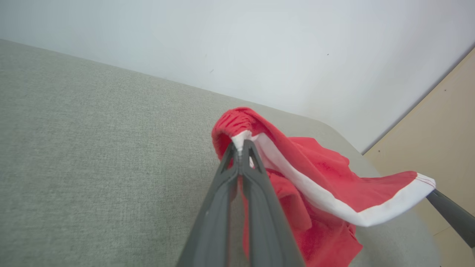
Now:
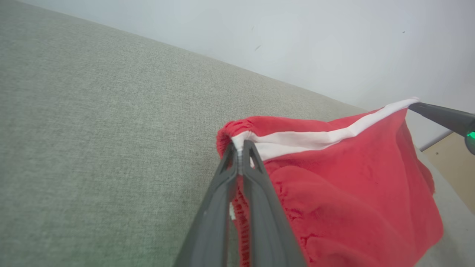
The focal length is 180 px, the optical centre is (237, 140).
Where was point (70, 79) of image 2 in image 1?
[54, 97]
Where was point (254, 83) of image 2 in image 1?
[205, 98]
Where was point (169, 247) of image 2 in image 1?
[139, 200]
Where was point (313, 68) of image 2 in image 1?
[258, 85]
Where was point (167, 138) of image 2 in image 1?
[134, 135]
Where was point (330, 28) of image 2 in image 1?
[266, 54]
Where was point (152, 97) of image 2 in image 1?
[120, 109]
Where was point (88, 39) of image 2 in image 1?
[63, 68]
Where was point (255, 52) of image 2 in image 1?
[209, 74]
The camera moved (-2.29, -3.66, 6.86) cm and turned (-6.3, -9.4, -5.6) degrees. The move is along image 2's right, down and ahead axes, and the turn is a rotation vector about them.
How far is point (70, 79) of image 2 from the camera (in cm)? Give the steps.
In image 1: (54, 97)
Lens distortion: too large to triangulate
Depth by eye ≈ 14.6 cm
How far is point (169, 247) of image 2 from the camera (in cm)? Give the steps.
In image 1: (139, 200)
Lens distortion: small
Corrected for the turn = (139, 200) rotated by (6.3, 9.4, 5.6) degrees = (173, 168)
Shift in y = 168 - 247 = -79 px
Pixels from centre = 168 - 140 = 28 px
Depth = (focal length × move down - pixels from centre × move ahead) / shift = (180 × (-3.66) - 28 × 6.86) / (-79) = (-658.8 - 192.08) / (-79) = -850.88 / (-79) = 10.8 cm
